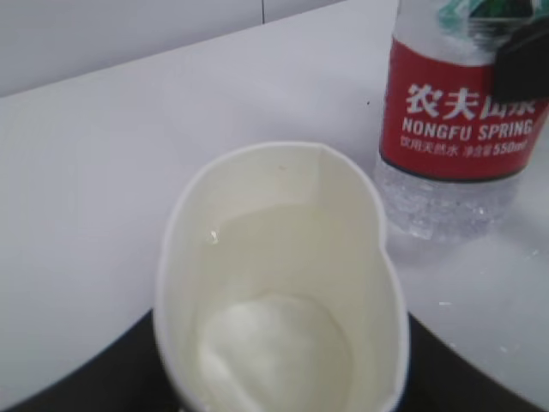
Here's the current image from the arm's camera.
How far off is the spot at pixel 8,329 from whoever took this picture?
~18.5 centimetres
Is the spot at pixel 16,287 more distant from the camera than 8 centimetres? True or false?
true
Pick the nearer of the spot at pixel 10,203 and the spot at pixel 413,77.
the spot at pixel 413,77
Measure how far the spot at pixel 27,300 and the spot at pixel 10,203 are from each other.
~8.0 centimetres
What's the camera's distance to the spot at pixel 27,300?
~19.6 centimetres
